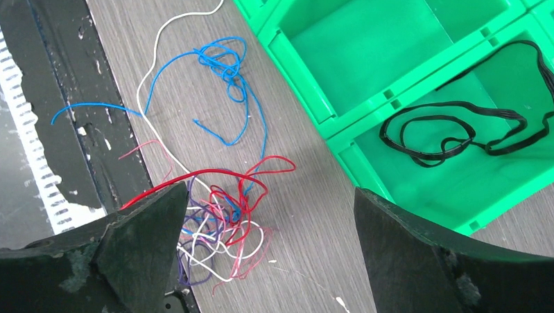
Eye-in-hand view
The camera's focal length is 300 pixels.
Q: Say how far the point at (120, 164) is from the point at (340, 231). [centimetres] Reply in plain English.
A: From the point at (120, 164) to the point at (340, 231) it is 25.3 cm.
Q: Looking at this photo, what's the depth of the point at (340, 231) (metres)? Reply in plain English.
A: The depth of the point at (340, 231) is 0.319 m.
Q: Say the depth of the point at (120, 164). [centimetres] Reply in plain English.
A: In camera coordinates, the point at (120, 164) has a depth of 33.4 cm.
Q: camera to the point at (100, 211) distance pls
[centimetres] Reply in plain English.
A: The range from the camera to the point at (100, 211) is 33.4 cm.
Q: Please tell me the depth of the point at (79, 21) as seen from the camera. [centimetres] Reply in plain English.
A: Looking through the camera, the point at (79, 21) is about 33.6 cm away.
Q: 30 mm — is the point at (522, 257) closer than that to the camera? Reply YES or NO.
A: NO
